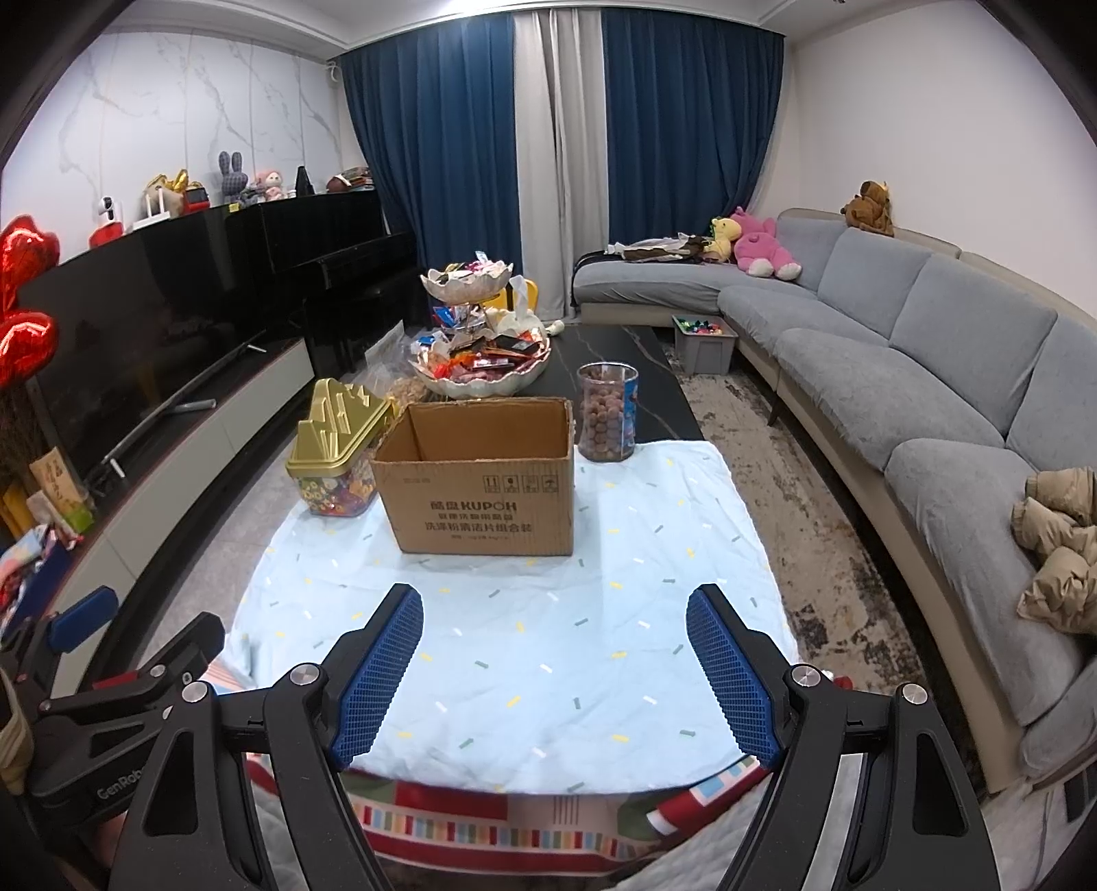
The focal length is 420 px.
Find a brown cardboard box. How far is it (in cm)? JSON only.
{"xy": [470, 478], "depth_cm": 46.0}
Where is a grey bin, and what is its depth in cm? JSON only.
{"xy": [703, 354], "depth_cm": 184.7}
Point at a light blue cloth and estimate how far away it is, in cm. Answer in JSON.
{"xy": [554, 676], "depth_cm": 39.9}
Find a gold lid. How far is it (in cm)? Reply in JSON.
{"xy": [344, 416], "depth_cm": 59.9}
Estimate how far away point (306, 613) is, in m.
0.461
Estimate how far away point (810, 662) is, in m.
0.745
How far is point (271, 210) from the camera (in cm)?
138.7
